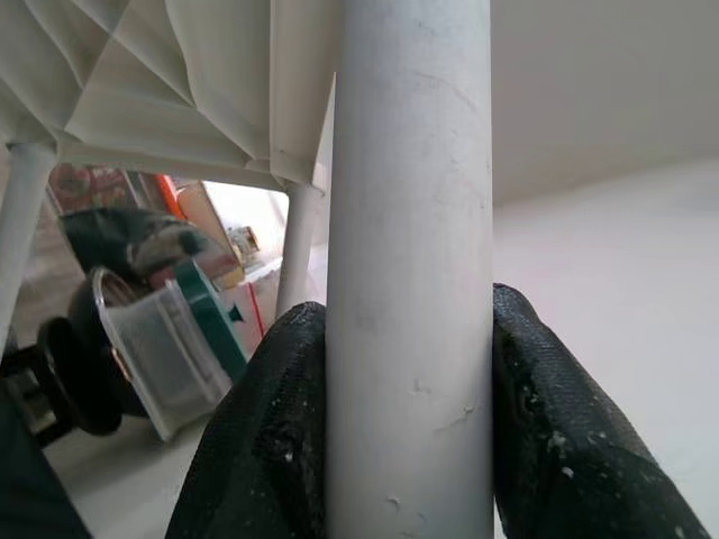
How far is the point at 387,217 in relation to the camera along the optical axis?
72mm

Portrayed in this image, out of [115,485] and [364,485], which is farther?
[115,485]

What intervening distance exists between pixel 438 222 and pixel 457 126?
0.016m

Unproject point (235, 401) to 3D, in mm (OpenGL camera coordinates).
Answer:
(-19, -21, -69)

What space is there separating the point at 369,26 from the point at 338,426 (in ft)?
0.216

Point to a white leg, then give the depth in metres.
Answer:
(410, 226), 0.070 metres

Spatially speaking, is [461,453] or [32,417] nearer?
[461,453]

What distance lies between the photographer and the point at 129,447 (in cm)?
86.3

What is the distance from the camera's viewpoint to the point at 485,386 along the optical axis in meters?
0.071

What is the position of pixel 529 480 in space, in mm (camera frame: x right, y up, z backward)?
(24, -30, -64)

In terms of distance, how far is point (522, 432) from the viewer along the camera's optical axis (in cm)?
6.6

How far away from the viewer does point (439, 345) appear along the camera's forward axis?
67 mm

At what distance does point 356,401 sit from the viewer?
0.070m

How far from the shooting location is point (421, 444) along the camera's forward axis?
2.57 inches

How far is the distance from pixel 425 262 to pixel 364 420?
0.084ft

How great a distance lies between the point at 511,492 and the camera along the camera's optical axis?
67mm

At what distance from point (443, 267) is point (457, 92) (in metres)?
0.029
